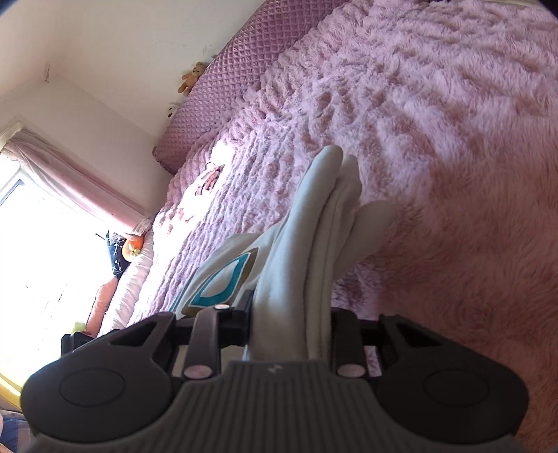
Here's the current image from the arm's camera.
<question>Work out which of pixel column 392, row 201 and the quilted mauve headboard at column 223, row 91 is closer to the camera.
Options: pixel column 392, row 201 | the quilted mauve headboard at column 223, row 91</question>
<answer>pixel column 392, row 201</answer>
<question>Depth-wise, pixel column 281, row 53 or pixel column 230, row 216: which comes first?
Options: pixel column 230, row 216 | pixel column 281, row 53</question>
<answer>pixel column 230, row 216</answer>
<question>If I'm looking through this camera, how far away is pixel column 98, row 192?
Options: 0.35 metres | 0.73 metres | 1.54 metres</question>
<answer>1.54 metres</answer>
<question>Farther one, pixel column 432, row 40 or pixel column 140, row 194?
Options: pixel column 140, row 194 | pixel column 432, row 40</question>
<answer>pixel column 140, row 194</answer>
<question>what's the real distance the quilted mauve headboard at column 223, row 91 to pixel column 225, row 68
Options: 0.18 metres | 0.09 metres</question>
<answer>0.18 metres</answer>
